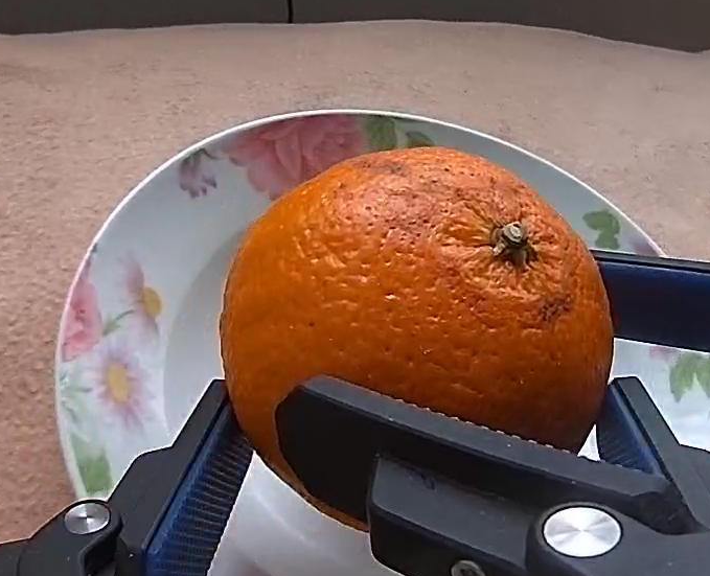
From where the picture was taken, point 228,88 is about 249 mm away.
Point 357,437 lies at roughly 79 mm from the camera.
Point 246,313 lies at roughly 101 mm from the camera.
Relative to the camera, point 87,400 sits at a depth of 128 mm.
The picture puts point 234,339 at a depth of 102 mm.
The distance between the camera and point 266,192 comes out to 187 mm.
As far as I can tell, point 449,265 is 94 mm from the camera.
